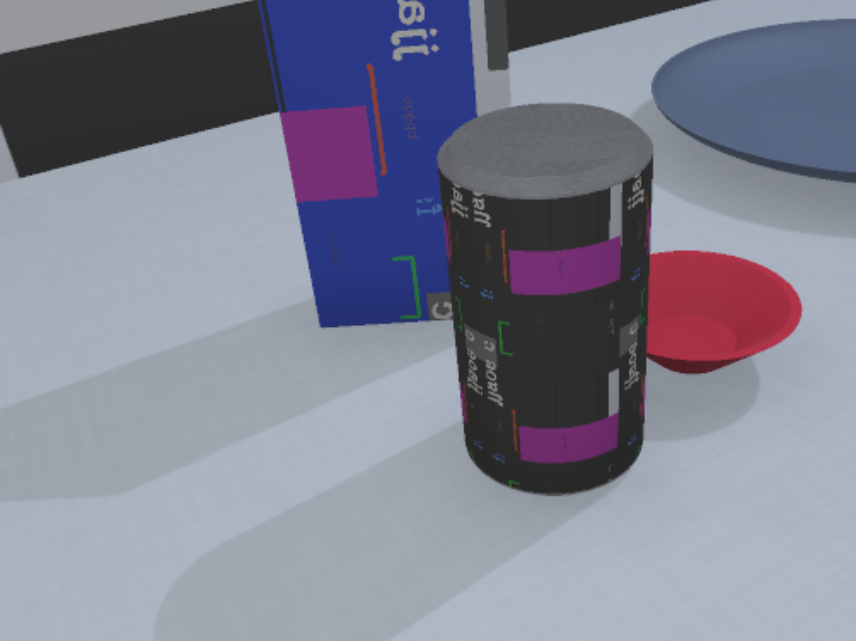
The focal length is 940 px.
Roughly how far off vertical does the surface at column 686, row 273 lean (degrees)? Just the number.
45
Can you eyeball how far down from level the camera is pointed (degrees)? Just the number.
33
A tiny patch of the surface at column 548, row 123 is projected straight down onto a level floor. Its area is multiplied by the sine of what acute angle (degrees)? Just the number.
90
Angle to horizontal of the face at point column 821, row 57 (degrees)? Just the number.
21
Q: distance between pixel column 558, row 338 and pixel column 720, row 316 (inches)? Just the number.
5.5
